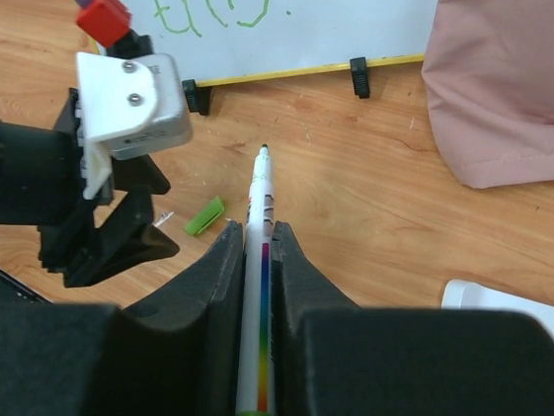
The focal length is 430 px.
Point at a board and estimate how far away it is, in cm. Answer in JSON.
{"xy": [262, 10], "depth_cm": 35.4}
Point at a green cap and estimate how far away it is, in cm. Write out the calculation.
Location: (203, 218)
Opposite edges: (190, 234), (222, 202)
Apparent span = √((222 - 190)² + (234 - 202)²) = 45 px
Real span ≈ 4.0 cm
Depth = focal length · real span / apparent span = 430 · 4.0 / 45 = 38.2 cm
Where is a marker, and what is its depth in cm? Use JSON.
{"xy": [256, 395], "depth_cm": 8.6}
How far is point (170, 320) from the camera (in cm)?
6.5
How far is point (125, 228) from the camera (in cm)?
23.5
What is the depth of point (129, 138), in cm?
19.8
